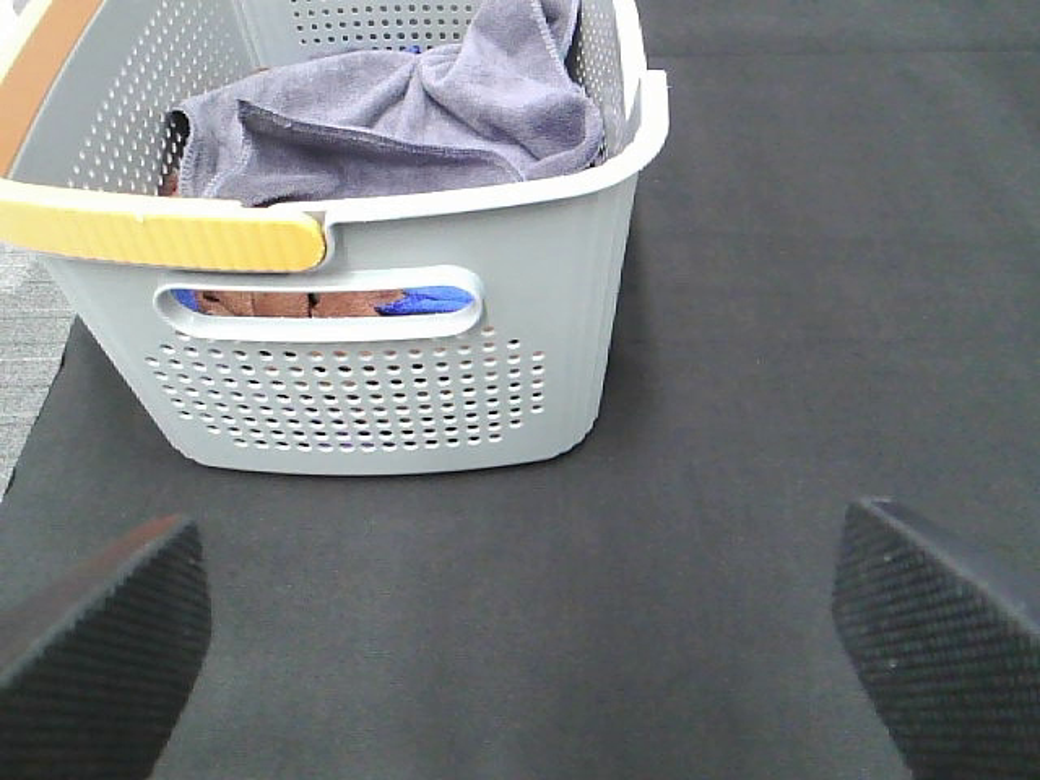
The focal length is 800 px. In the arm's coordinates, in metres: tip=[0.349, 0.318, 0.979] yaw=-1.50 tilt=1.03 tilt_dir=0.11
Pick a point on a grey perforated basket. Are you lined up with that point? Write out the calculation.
Grey perforated basket: pixel (376, 398)
Going straight down, the gripper lands: below the image
Error right in the image ~ -0.069 m
Error up in the image ~ 0.153 m
Image right, in the arm's axes = (cos(yaw), sin(yaw)) = (cos(-1.50), sin(-1.50)) = (0.071, -0.997)
Image up, in the arm's axes = (-sin(yaw), cos(yaw)) = (0.997, 0.071)
Move = error right * image right + error up * image up = -0.069 * (0.071, -0.997) + 0.153 * (0.997, 0.071) = (0.148, 0.080) m
Target = tip + move = (0.349, 0.318) + (0.148, 0.080) = (0.497, 0.398) m
Distance to move = sqrt(0.148**2 + 0.080**2) = 0.168 m
Lined up (within 0.02 m)? 0.168 >= 0.02, so no
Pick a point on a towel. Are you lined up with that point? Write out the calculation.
Towel: pixel (415, 98)
Going straight down, the gripper lands: below the image
Error right in the image ~ -0.071 m
Error up in the image ~ 0.387 m
Image right, in the arm's axes = (cos(yaw), sin(yaw)) = (cos(-1.50), sin(-1.50)) = (0.071, -0.997)
Image up, in the arm's axes = (-sin(yaw), cos(yaw)) = (0.997, 0.071)
Move = error right * image right + error up * image up = -0.071 * (0.071, -0.997) + 0.387 * (0.997, 0.071) = (0.381, 0.098) m
Target = tip + move = (0.349, 0.318) + (0.381, 0.098) = (0.730, 0.416) m
Distance to move = sqrt(0.381**2 + 0.098**2) = 0.393 m
Lined up (within 0.02 m)? 0.393 >= 0.02, so no
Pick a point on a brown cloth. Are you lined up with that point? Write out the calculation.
Brown cloth: pixel (268, 303)
Going straight down, the gripper lands: below the image
Error right in the image ~ -0.137 m
Error up in the image ~ 0.229 m
Image right, in the arm's axes = (cos(yaw), sin(yaw)) = (cos(-1.50), sin(-1.50)) = (0.071, -0.997)
Image up, in the arm's axes = (-sin(yaw), cos(yaw)) = (0.997, 0.071)
Move = error right * image right + error up * image up = -0.137 * (0.071, -0.997) + 0.229 * (0.997, 0.071) = (0.219, 0.153) m
Target = tip + move = (0.349, 0.318) + (0.219, 0.153) = (0.568, 0.471) m
Distance to move = sqrt(0.219**2 + 0.153**2) = 0.267 m
Lined up (within 0.02 m)? 0.267 >= 0.02, so no
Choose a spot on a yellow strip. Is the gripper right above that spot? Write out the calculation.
Yellow strip: pixel (164, 236)
Going straight down, the gripper lands: below the image
Error right in the image ~ -0.119 m
Error up in the image ~ 0.146 m
Image right, in the arm's axes = (cos(yaw), sin(yaw)) = (cos(-1.50), sin(-1.50)) = (0.071, -0.997)
Image up, in the arm's axes = (-sin(yaw), cos(yaw)) = (0.997, 0.071)
Move = error right * image right + error up * image up = -0.119 * (0.071, -0.997) + 0.146 * (0.997, 0.071) = (0.137, 0.129) m
Target = tip + move = (0.349, 0.318) + (0.137, 0.129) = (0.486, 0.447) m
Distance to move = sqrt(0.137**2 + 0.129**2) = 0.188 m
Lined up (within 0.02 m)? 0.188 >= 0.02, so no
